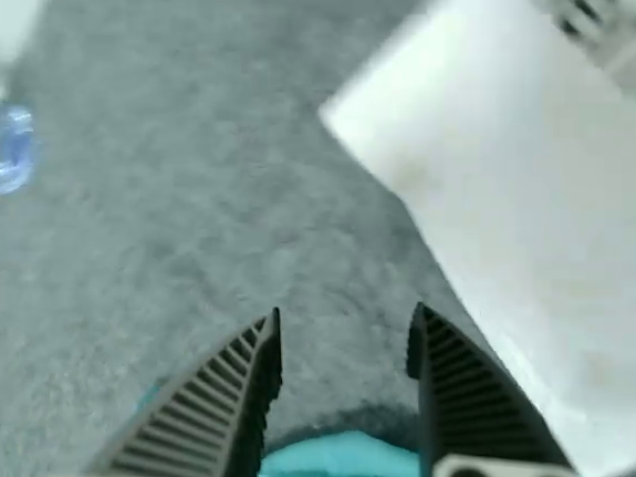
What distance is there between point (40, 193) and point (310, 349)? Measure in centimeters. Around 22.5 cm
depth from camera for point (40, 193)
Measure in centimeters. Around 32.4 cm
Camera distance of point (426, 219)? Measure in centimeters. Around 17.8 cm
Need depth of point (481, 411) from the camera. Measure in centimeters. Around 9.1 cm
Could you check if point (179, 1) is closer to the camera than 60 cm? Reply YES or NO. YES
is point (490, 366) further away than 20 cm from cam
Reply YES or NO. NO
